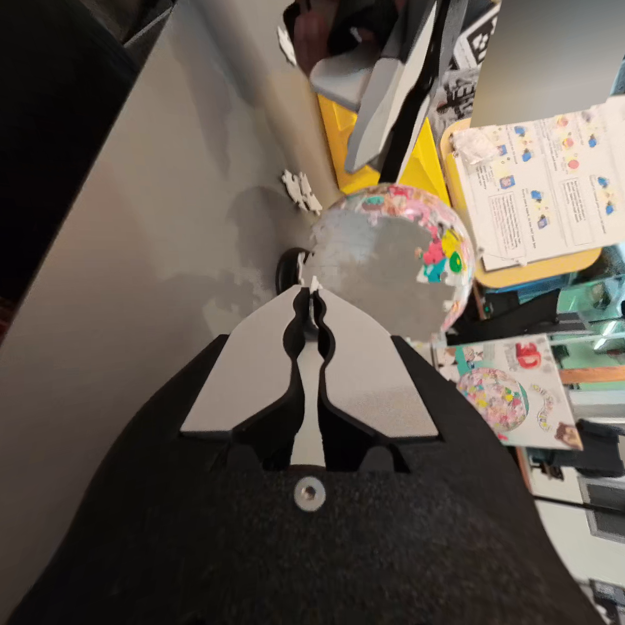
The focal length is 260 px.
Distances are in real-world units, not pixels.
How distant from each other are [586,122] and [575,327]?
169.2 cm

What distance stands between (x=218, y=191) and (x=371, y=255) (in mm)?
119

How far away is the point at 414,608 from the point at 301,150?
346 millimetres

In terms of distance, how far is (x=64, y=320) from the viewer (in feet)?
0.35

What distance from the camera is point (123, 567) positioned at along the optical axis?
40 mm

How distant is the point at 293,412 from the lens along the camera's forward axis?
2.79 inches

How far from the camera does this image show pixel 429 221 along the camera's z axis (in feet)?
0.48

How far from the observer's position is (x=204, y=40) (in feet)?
0.68

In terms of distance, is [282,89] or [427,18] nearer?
[427,18]

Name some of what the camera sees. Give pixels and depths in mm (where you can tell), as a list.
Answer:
- grey counter [152,236]: 141 mm
- instruction sheet [541,189]: 502 mm
- puzzle box [500,389]: 502 mm
- black ring [287,272]
- yellow bin [341,135]
- puzzle ball [389,257]: 153 mm

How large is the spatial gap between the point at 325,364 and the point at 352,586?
5.5 centimetres

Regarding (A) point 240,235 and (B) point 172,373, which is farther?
(A) point 240,235

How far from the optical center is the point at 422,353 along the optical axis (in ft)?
1.65

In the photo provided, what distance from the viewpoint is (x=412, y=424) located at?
0.07 m

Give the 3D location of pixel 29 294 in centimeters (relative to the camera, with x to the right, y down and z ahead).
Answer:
(-10.8, -0.7, 10.0)

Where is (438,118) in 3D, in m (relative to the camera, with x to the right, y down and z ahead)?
(0.548, -0.842, 1.140)

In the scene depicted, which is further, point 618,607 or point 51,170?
point 618,607

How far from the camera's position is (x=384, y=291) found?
159mm
